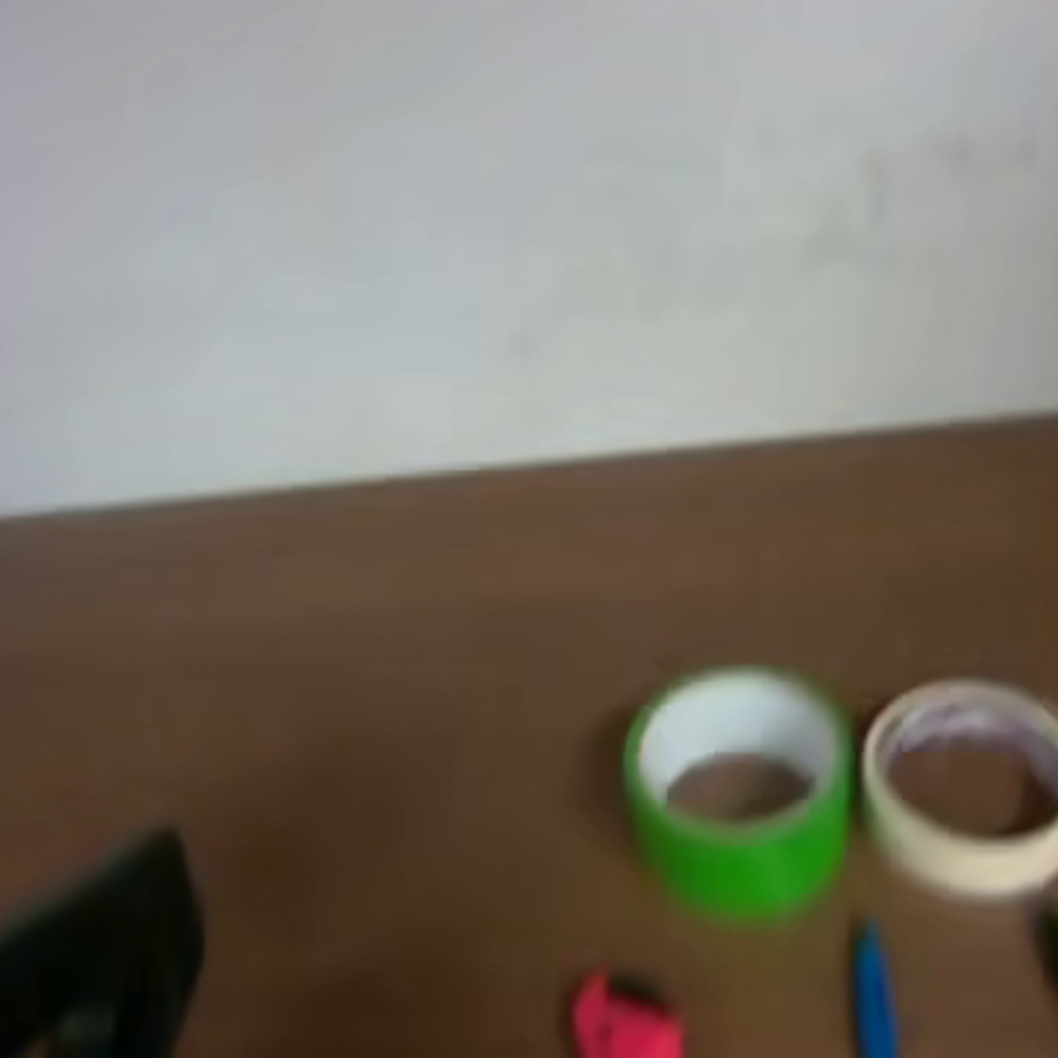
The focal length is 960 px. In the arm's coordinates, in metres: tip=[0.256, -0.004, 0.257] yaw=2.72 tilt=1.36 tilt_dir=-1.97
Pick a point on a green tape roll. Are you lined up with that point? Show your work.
Green tape roll: pixel (747, 868)
Where the gripper would land if lowered straight down: below the picture
Gap right in the picture ≈ 0.011 m
Gap up in the picture ≈ 0.154 m
Picture right, in the arm's axes = (cos(yaw), sin(yaw)) = (cos(2.72), sin(2.72)) = (-0.912, 0.409)
Picture up, in the arm's axes = (-sin(yaw), cos(yaw)) = (-0.409, -0.912)
Move = gap right × picture right + gap up × picture up = 0.011 × (-0.912, 0.409) + 0.154 × (-0.409, -0.912) = (-0.073, -0.136) m
Goal = tip + move = (0.256, -0.004) + (-0.073, -0.136) = (0.183, -0.140) m
Distance to move = √((-0.073)² + (-0.136)²) = 0.154 m
Lined up (within 0.02 m)? 0.154 ≥ 0.02, so no
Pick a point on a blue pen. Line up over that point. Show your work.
Blue pen: pixel (874, 974)
Where the gripper would land if lowered straight down: below the picture
Gap right in the picture ≈ 0.053 m
Gap up in the picture ≈ 0.124 m
Picture right, in the arm's axes = (cos(yaw), sin(yaw)) = (cos(2.72), sin(2.72)) = (-0.912, 0.409)
Picture up, in the arm's axes = (-sin(yaw), cos(yaw)) = (-0.409, -0.912)
Move = gap right × picture right + gap up × picture up = 0.053 × (-0.912, 0.409) + 0.124 × (-0.409, -0.912) = (-0.099, -0.091) m
Goal = tip + move = (0.256, -0.004) + (-0.099, -0.091) = (0.157, -0.095) m
Distance to move = √((-0.099)² + (-0.091)²) = 0.134 m
Lined up to begin with (within 0.02 m)? 0.134 ≥ 0.02, so no
